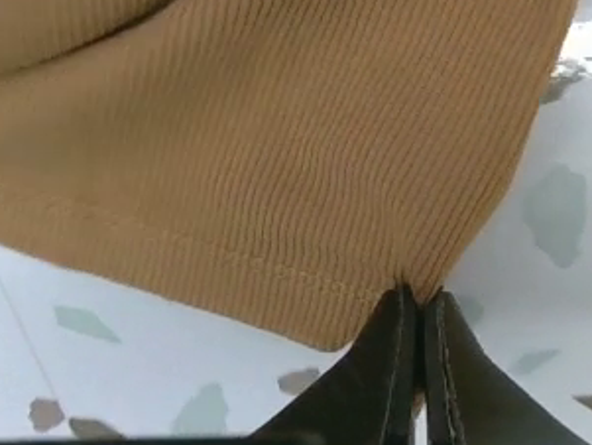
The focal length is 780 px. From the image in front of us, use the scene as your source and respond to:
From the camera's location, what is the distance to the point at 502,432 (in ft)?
0.258

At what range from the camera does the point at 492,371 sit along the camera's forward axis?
0.099 metres

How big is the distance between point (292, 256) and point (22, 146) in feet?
0.178

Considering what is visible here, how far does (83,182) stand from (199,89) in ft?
0.104

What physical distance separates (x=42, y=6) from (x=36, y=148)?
2.8 cm

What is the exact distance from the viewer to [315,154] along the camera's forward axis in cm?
14.5

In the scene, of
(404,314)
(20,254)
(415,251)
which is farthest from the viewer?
(20,254)

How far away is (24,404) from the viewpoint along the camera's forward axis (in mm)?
190

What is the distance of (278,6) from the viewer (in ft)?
0.446

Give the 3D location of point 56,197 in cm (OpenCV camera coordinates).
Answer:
(-4.6, -0.5, 16.1)

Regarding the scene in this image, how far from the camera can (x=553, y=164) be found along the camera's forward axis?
5.63 inches

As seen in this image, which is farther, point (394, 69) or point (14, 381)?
point (14, 381)

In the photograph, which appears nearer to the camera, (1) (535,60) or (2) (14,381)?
(1) (535,60)

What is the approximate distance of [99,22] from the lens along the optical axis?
0.142 meters

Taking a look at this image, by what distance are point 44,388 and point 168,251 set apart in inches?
2.06

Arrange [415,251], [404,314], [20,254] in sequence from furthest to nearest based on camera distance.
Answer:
[20,254]
[415,251]
[404,314]

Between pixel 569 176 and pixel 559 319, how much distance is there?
33mm

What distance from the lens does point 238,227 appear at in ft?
0.507

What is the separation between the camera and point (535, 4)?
12.7 centimetres

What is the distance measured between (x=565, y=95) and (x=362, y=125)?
0.038 meters

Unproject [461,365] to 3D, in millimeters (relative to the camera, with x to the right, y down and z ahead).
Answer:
(22, 19, 101)

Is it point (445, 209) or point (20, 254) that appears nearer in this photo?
point (445, 209)

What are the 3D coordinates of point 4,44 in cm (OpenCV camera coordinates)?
(-5.0, -3.1, 14.4)
